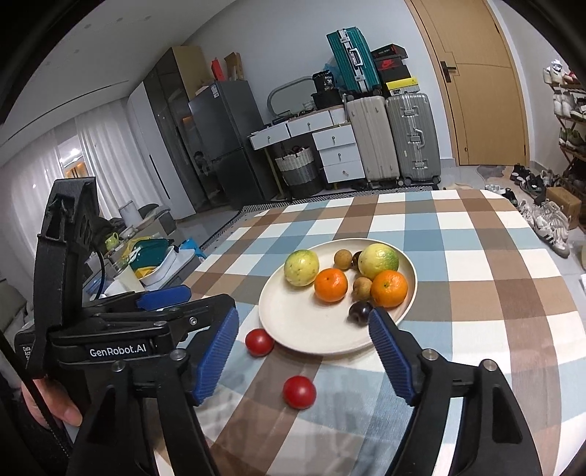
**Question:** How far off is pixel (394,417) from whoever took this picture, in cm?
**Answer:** 14.0cm

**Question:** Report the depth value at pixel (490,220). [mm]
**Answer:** 300mm

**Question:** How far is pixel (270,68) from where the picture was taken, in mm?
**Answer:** 1774mm

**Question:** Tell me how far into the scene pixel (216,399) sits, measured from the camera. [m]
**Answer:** 0.200m

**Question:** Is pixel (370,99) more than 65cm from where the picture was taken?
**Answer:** yes

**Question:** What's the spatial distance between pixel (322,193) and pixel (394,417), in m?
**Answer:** 2.031m

